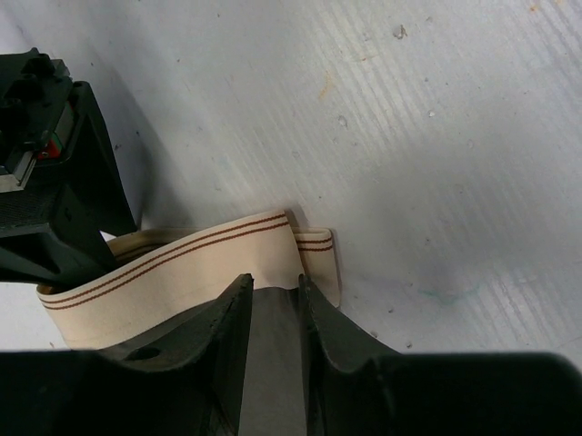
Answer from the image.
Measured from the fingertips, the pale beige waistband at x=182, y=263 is 1.9 in away.
